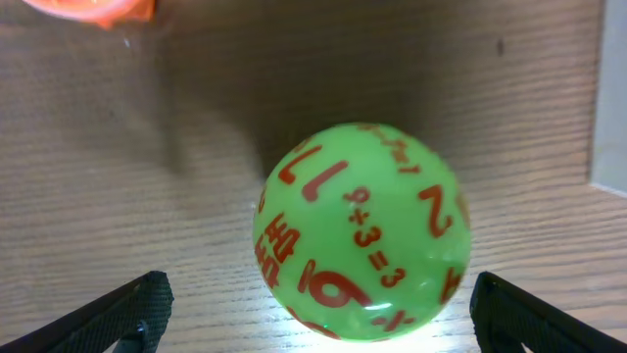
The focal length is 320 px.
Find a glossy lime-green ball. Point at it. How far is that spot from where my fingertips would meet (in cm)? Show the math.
Where the fingertips would meet: at (313, 289), depth ≈ 9.5 cm
Glossy lime-green ball: at (362, 233), depth ≈ 7.2 cm
Ahead = object depth - fingertip depth = 7.2 - 9.5 = -2.3 cm
Right of the fingertips ≈ 1.1 cm
Down from the fingertips ≈ -2.1 cm
Total distance = sqrt(ahead^2 + right^2 + down^2) = sqrt((-2.3)^2 + 1.1^2 + (-2.1)^2) = 3.3 cm
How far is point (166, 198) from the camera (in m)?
0.13
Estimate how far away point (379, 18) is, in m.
0.12
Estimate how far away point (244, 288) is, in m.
0.15
